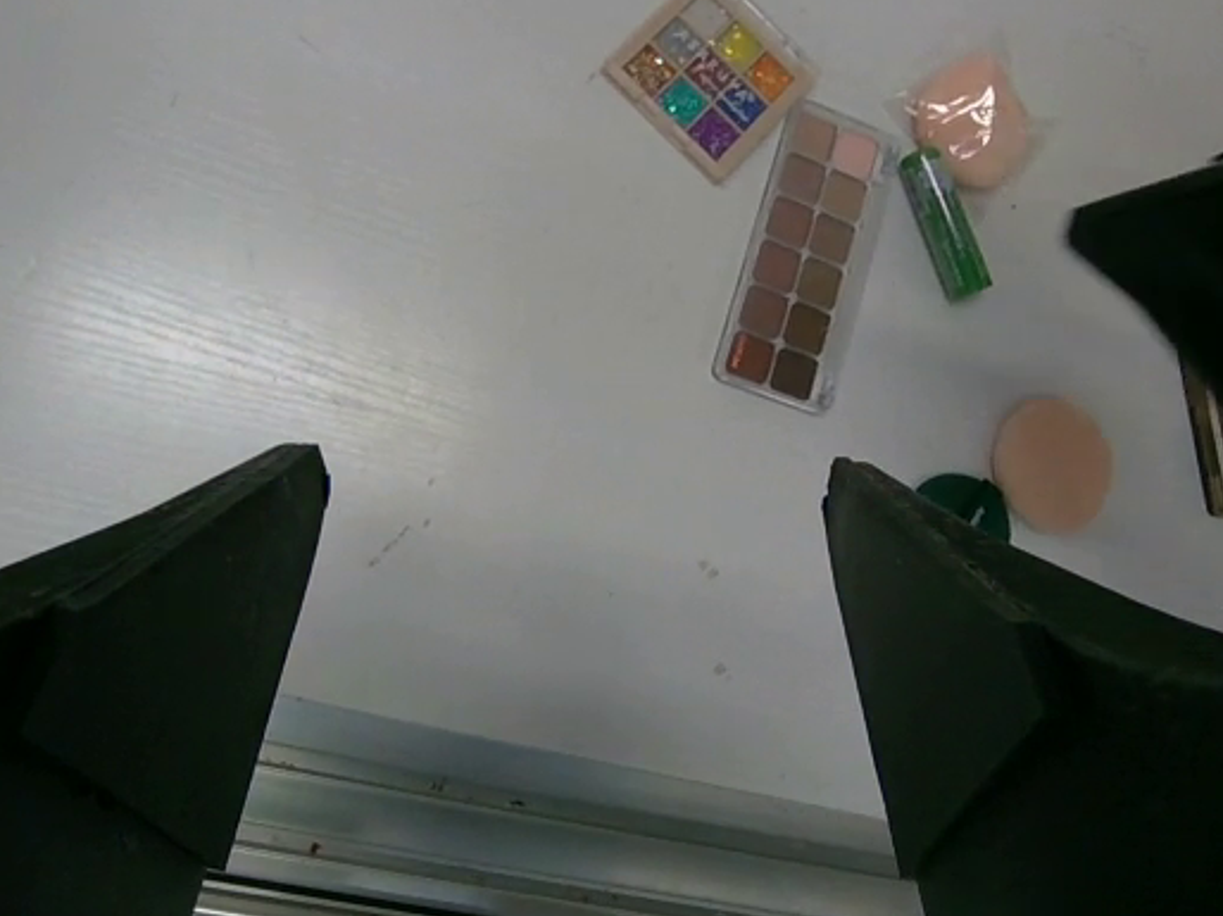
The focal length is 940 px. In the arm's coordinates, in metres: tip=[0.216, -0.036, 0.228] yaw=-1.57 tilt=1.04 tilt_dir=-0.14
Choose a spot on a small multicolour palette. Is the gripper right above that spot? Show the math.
Small multicolour palette: pixel (710, 70)
Going straight down, the gripper lands at: (459, 490)
Gap right in the picture: about 0.101 m
Gap up in the picture: about 0.180 m
Picture right, in the arm's axes = (cos(yaw), sin(yaw)) = (cos(-1.57), sin(-1.57)) = (0.001, -1.000)
Picture up, in the arm's axes = (-sin(yaw), cos(yaw)) = (1.000, 0.001)
Move = gap right * picture right + gap up * picture up = 0.101 * (0.001, -1.000) + 0.180 * (1.000, 0.001) = (0.180, -0.101) m
Target = tip + move = (0.216, -0.036) + (0.180, -0.101) = (0.396, -0.137) m
Length of the move = sqrt(0.180^2 + (-0.101)^2) = 0.206 m
Lined up (within 0.02 m)? 0.206 >= 0.02, so no
